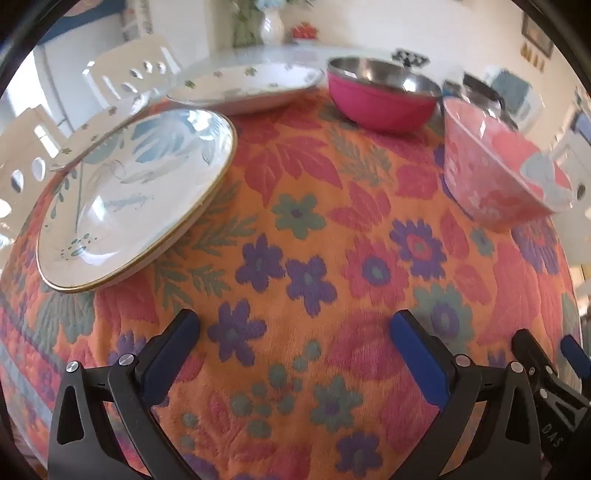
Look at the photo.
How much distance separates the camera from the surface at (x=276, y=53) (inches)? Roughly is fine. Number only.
21
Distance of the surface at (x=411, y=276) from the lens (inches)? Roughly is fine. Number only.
4
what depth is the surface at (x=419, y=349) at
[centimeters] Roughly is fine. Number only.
7
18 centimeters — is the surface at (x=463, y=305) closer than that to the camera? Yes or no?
Yes.
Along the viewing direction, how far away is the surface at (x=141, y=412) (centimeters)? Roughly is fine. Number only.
4
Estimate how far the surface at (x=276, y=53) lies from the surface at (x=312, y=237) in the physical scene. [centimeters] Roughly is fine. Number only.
74
